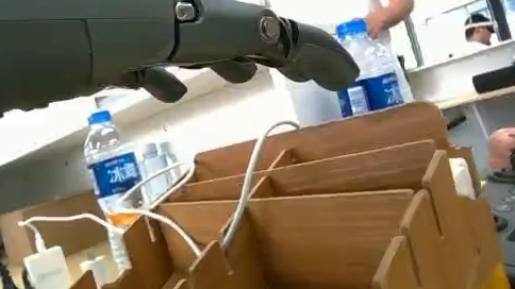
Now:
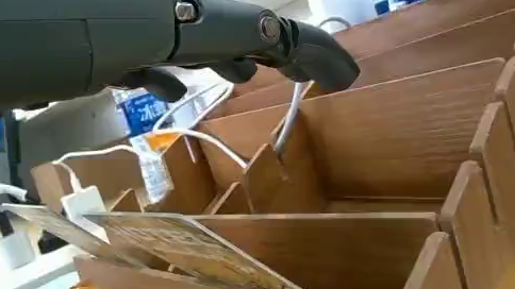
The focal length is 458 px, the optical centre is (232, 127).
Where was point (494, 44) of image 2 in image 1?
[411, 168]
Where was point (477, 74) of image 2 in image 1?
[391, 202]
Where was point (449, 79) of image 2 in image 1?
[370, 201]
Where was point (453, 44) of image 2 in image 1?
[380, 162]
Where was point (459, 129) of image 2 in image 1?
[376, 246]
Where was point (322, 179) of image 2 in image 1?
[266, 272]
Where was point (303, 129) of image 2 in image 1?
[250, 226]
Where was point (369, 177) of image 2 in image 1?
[306, 277]
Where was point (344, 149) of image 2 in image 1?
[285, 248]
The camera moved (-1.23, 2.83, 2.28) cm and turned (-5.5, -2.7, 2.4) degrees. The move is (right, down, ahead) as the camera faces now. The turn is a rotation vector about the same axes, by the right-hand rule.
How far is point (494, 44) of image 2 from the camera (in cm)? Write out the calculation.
In image 1: (411, 168)
Lens distortion: small
Corrected for the turn = (411, 168) rotated by (5.5, 2.7, -2.4) degrees = (436, 116)
Disparity in y = 116 - 44 = 72 px
Pixels from centre = 116 - 127 = -11 px
Depth = (focal length × move down - pixels from centre × move ahead) / disparity = (458 × 2.83 - (-11) × 2.28) / 72 = (1296.14 - (-25.08)) / 72 = 1321.22 / 72 = 18.4 cm
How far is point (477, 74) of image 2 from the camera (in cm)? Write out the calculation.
In image 1: (391, 202)
Lens distortion: small
Corrected for the turn = (391, 202) rotated by (5.5, 2.7, -2.4) degrees = (416, 151)
Disparity in y = 151 - 74 = 77 px
Pixels from centre = 151 - 127 = 24 px
Depth = (focal length × move down - pixels from centre × move ahead) / disparity = (458 × 2.83 - 24 × 2.28) / 77 = (1296.14 - 54.72) / 77 = 1241.42 / 77 = 16.1 cm
